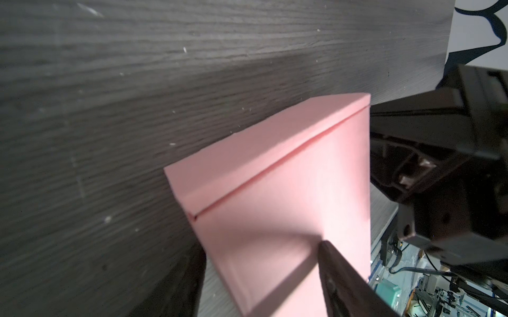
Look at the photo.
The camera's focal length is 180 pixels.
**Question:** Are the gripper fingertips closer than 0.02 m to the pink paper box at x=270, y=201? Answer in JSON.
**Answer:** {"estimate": false}

